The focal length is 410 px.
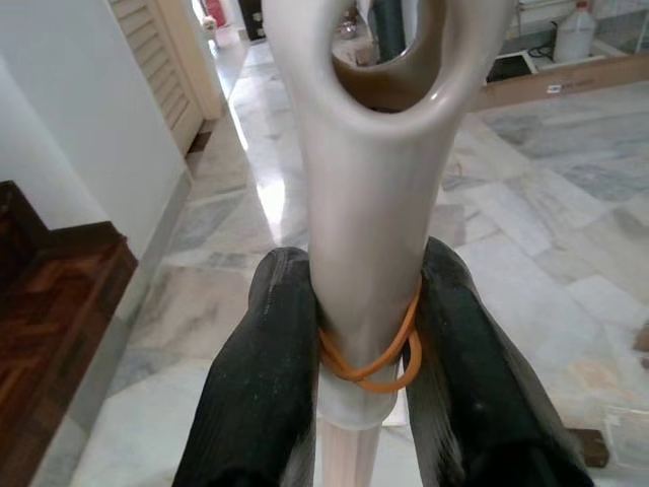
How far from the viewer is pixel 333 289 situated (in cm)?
7.2

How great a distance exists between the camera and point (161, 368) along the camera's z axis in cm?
103.6

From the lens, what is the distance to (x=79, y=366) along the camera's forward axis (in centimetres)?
93.9

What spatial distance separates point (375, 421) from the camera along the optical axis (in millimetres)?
110

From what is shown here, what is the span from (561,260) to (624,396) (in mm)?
365

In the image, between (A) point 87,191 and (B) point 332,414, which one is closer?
(B) point 332,414

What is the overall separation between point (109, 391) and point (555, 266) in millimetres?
1154

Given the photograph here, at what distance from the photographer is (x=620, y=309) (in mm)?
928

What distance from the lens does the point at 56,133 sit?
39.16 inches

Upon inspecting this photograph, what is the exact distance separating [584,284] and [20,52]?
4.620 feet

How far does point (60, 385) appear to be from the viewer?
87.9 centimetres

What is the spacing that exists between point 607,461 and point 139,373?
1.00 m

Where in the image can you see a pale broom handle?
(365,203)

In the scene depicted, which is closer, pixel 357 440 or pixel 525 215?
pixel 357 440

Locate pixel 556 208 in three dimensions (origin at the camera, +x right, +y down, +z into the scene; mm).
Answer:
(668, -99, 1217)

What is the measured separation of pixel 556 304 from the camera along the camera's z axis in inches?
38.03

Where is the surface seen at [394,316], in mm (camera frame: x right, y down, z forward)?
(12, 13, 75)

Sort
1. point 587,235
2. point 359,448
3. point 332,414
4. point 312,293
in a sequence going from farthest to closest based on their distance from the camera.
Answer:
point 587,235, point 359,448, point 332,414, point 312,293
